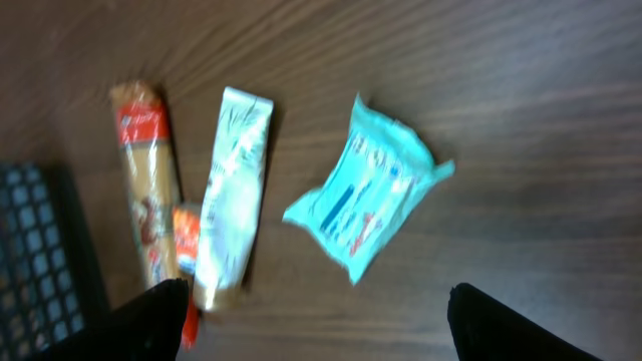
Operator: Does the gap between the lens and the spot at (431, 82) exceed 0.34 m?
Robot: no
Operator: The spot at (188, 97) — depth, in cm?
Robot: 35.3 cm
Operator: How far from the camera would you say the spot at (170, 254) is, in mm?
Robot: 375 mm
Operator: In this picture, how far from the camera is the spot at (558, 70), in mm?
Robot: 184 mm
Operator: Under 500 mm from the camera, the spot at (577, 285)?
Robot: yes
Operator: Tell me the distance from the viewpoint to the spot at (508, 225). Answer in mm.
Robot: 211 mm
